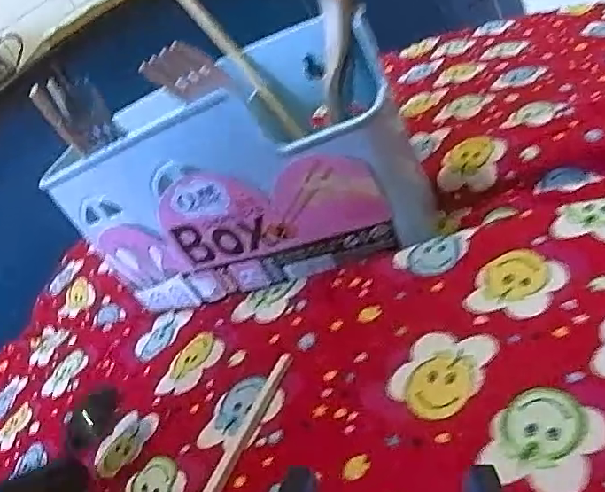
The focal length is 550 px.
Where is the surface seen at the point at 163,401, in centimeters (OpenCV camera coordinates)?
(-7.0, 7.4, 25.5)

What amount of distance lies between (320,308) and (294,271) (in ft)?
0.12

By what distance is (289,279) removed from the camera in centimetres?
28.5

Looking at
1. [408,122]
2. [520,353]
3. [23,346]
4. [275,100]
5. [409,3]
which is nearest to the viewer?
[520,353]

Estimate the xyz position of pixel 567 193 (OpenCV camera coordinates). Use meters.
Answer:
(0.128, -0.029, 0.244)

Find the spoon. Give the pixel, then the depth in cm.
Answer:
(93, 416), 22.2 cm

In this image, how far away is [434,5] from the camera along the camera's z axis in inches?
48.51

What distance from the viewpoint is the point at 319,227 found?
26.1 cm

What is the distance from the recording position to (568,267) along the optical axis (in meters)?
0.19

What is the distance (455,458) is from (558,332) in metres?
0.06

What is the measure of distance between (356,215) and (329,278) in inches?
1.33

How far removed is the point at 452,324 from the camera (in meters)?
0.20

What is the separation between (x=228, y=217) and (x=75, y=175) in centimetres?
8.9

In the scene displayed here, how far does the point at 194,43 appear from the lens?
2.930 feet

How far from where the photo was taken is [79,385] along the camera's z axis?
0.31m

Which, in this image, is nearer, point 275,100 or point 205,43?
point 275,100

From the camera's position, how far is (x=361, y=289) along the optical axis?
24.5 cm

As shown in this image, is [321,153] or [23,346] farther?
[23,346]
